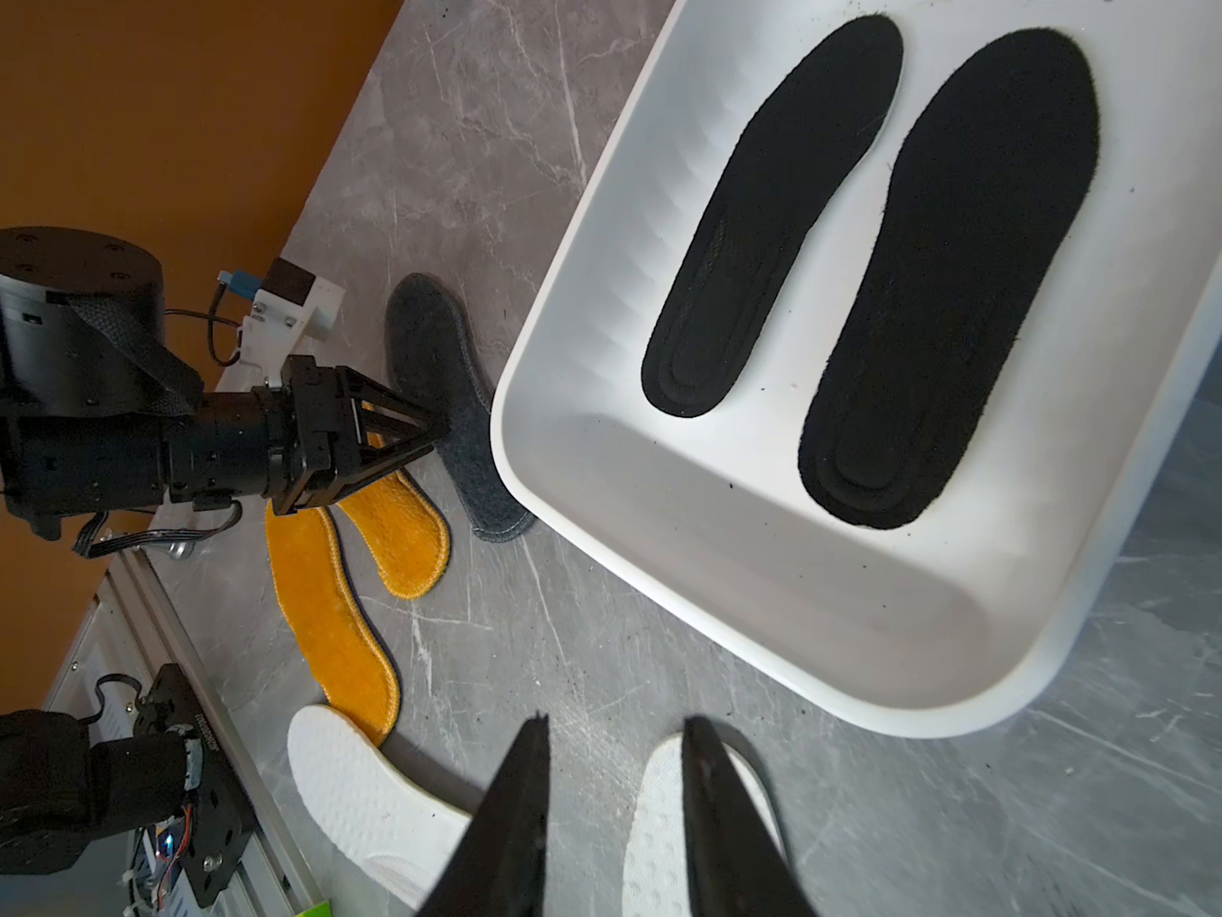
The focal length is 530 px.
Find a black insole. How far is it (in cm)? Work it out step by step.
Location: (991, 180)
Edge pixels: (832, 513), (1059, 33)
Size in the image = √((1059 - 832)² + (513 - 33)²) = 531 px
Actual size ≈ 23.4 cm
Distance from the camera = focal length × actual size / size in the image = 530 × 23.4 / 531 = 23.4 cm
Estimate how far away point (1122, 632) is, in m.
0.197
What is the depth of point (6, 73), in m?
0.448
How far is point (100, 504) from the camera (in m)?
0.256
